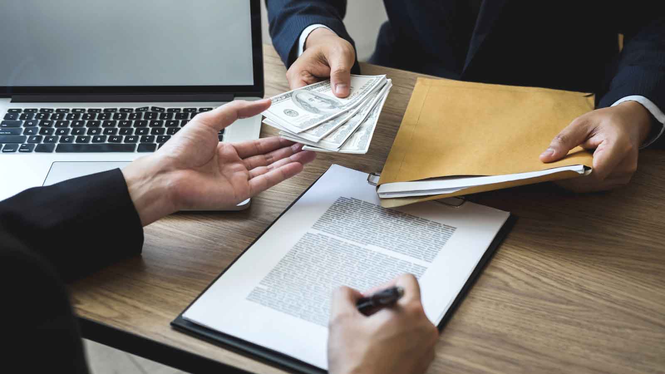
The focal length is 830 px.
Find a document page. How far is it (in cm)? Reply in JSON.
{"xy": [342, 258], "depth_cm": 83.3}
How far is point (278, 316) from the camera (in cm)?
77.7
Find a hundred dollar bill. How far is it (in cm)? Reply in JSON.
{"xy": [318, 104], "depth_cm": 99.1}
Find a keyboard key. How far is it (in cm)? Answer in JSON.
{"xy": [96, 148], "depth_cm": 97.0}
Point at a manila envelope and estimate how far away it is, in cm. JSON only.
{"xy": [480, 134], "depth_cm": 96.0}
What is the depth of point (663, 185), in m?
0.974
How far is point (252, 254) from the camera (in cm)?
84.0
